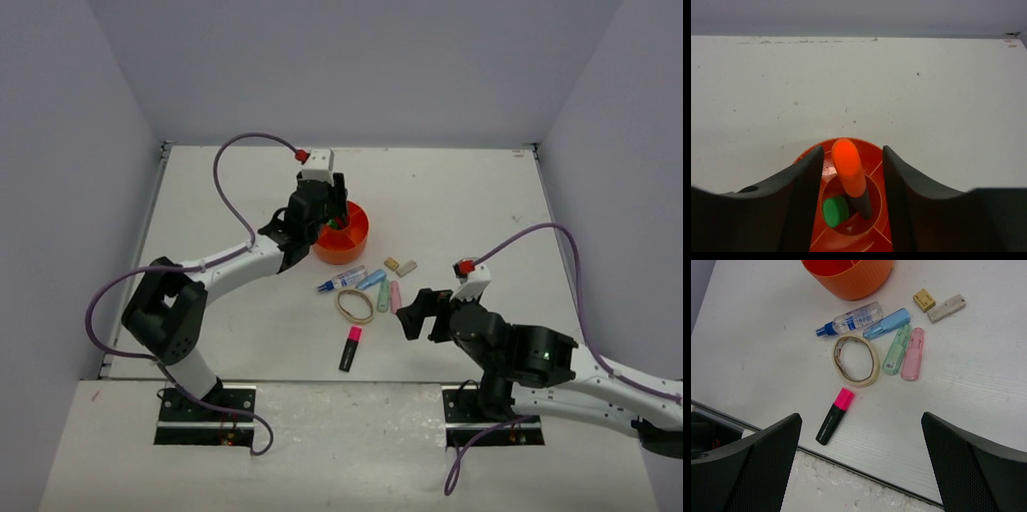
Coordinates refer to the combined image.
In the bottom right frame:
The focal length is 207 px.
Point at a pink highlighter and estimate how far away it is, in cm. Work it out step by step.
Position in the image: (835, 416)
Opposite edges: (819, 442), (849, 390)
Size in pixels = sqrt((849 - 819)^2 + (442 - 390)^2) = 60 px
Physical size ≈ 10.5 cm
Distance from the camera = focal length * physical size / size in pixels = 207 * 10.5 / 60 = 36.2 cm
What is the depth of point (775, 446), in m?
0.11
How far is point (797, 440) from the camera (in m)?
0.14
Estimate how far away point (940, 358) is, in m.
0.32
